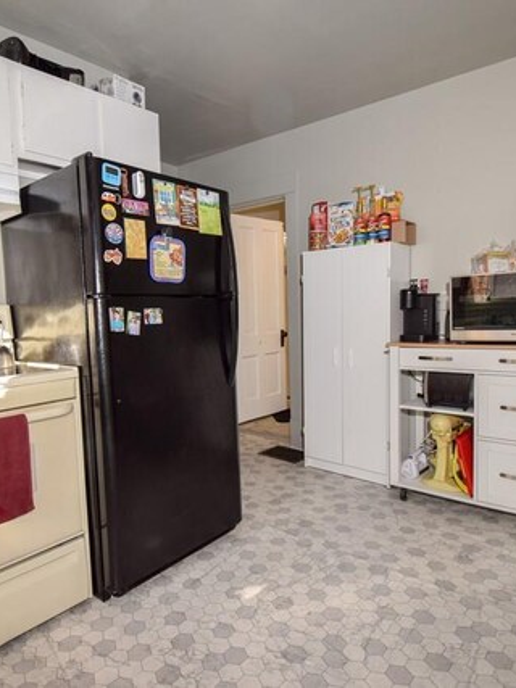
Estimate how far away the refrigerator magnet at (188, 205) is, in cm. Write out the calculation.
Edge pixels: (186, 186), (188, 229)
Actual size ≈ 19.3 cm
Size in pixels = sqrt((188 - 186)^2 + (229 - 186)^2) = 43 px
Focal length ≈ 460 px
Distance from the camera = focal length * actual size / size in pixels = 460 * 19.3 / 43 = 206.5 cm
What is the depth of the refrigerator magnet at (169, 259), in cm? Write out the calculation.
Edge pixels: (164, 234), (164, 283)
Actual size ≈ 21.2 cm
Size in pixels = 283 - 234 = 49 px
Distance from the camera = focal length * actual size / size in pixels = 460 * 21.2 / 49 = 199.0 cm
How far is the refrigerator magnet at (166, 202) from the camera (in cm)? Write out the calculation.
Edge pixels: (163, 180), (167, 225)
Actual size ≈ 19.4 cm
Size in pixels = sqrt((167 - 163)^2 + (225 - 180)^2) = 45 px
Distance from the camera = focal length * actual size / size in pixels = 460 * 19.4 / 45 = 198.3 cm
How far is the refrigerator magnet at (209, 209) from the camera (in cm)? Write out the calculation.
Edge pixels: (208, 189), (211, 235)
Actual size ≈ 21.4 cm
Size in pixels = sqrt((211 - 208)^2 + (235 - 189)^2) = 46 px
Distance from the camera = focal length * actual size / size in pixels = 460 * 21.4 / 46 = 214.0 cm
